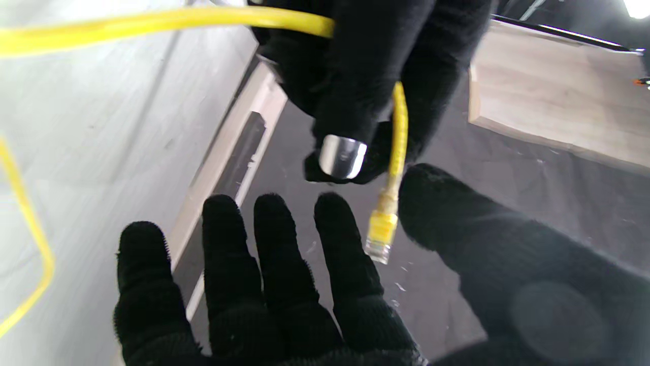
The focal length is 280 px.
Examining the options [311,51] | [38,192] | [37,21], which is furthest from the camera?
[38,192]

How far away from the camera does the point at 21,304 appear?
0.216 m

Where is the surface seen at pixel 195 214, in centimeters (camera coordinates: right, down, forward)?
(-22.3, 5.5, 49.3)

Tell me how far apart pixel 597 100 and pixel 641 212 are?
0.342 m

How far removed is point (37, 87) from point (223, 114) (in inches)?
14.67

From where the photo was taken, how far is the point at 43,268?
0.757ft

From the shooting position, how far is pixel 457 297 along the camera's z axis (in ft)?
1.648

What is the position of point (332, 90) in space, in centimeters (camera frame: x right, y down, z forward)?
(0.4, -3.1, 9.3)

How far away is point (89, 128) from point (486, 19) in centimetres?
30.2

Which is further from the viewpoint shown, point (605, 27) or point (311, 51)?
point (605, 27)

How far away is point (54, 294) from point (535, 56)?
1.170 metres

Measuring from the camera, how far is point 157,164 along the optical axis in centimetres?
36.5

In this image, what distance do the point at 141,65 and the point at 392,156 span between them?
296 millimetres

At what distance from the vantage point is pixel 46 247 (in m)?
0.228

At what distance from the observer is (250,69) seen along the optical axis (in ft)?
2.108

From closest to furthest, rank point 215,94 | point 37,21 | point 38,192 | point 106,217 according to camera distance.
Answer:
point 37,21 < point 38,192 < point 106,217 < point 215,94

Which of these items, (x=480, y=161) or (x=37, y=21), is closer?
(x=37, y=21)

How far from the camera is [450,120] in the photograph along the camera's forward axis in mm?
668

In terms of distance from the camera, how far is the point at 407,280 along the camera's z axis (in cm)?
50.1

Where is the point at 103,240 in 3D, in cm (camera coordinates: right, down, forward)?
(-23.5, 6.1, 29.8)

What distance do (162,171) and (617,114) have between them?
1124mm

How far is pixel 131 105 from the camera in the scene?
289 millimetres

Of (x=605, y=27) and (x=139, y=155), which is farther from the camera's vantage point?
(x=605, y=27)
